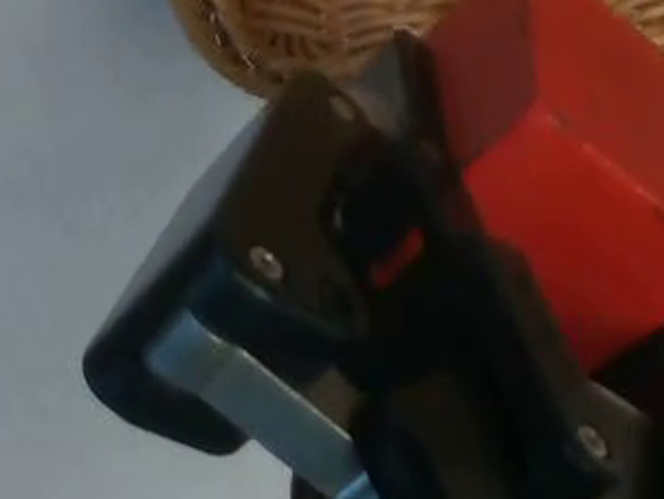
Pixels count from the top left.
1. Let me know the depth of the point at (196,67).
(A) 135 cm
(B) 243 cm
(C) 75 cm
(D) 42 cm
D
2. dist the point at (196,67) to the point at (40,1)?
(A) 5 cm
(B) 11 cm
A
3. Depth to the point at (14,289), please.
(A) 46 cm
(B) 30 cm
A
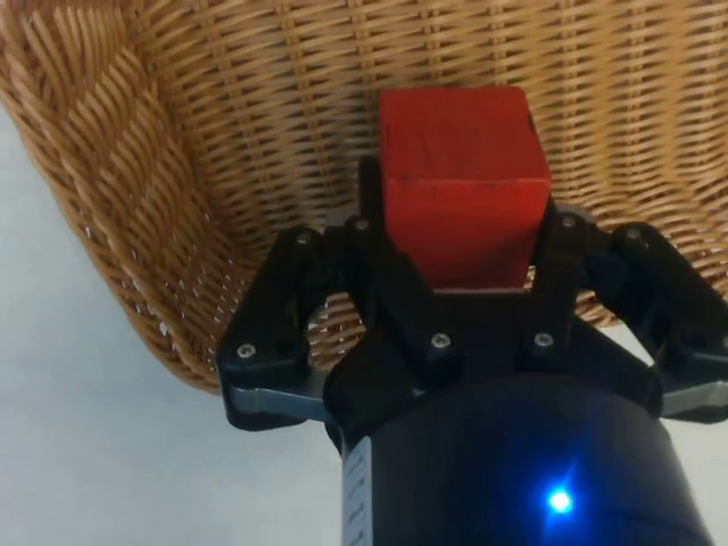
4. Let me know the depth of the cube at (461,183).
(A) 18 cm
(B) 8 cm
A
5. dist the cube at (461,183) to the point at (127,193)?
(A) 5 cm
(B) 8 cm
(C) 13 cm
C
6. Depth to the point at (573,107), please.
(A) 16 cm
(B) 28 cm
B
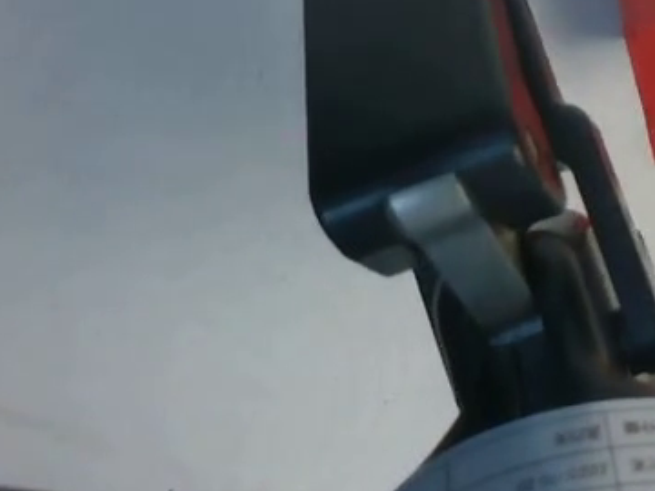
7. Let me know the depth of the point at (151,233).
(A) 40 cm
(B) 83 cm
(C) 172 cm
A
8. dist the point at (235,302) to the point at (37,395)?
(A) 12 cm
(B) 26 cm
A
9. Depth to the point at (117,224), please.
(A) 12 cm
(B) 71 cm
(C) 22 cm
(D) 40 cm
D
